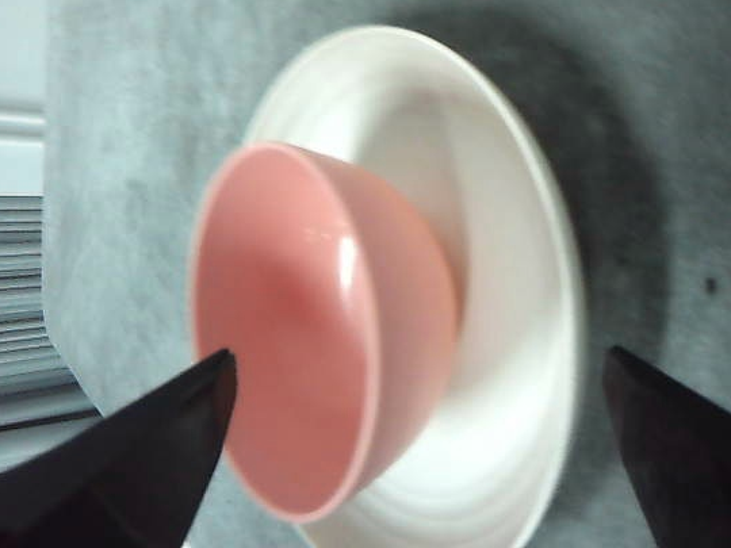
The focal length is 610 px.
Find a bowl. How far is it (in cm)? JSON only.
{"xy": [314, 332], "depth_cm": 25.2}
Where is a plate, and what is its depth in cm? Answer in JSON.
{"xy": [517, 303], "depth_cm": 19.0}
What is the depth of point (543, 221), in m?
0.177
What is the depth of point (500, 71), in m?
0.201
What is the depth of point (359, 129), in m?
0.251
